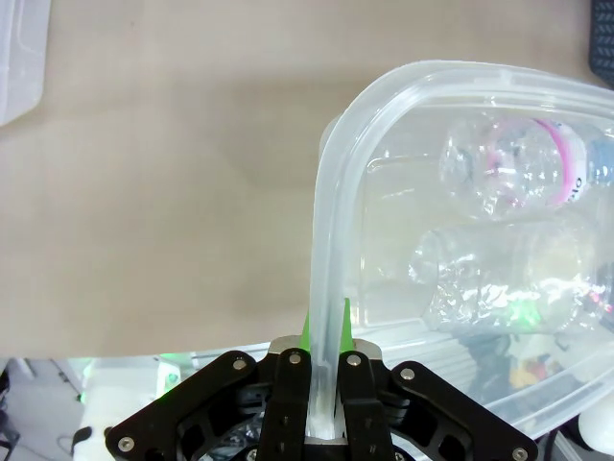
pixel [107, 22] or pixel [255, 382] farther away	pixel [107, 22]
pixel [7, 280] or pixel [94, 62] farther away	pixel [7, 280]
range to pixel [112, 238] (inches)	11.7
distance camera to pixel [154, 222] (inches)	11.8
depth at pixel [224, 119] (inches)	10.8
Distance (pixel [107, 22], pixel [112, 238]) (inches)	7.8
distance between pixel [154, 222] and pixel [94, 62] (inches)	6.1
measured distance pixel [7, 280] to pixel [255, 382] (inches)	14.6
